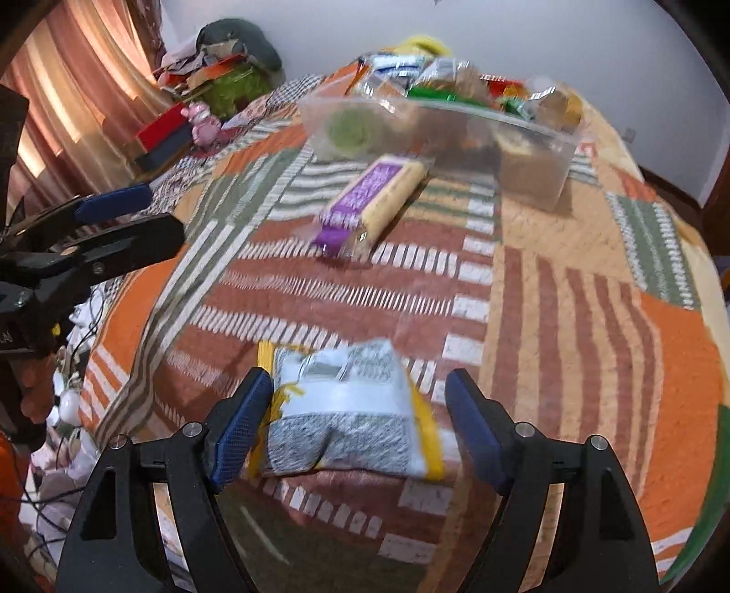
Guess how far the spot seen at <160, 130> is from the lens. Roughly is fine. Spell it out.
twenty-nine inches
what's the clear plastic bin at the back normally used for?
holding or storing items
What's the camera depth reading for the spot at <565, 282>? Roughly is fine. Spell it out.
five inches
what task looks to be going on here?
The gripper seems to be about to pick up the silver and yellow packet, probably to move it.
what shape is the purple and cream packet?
long and narrow, roughly rectangular
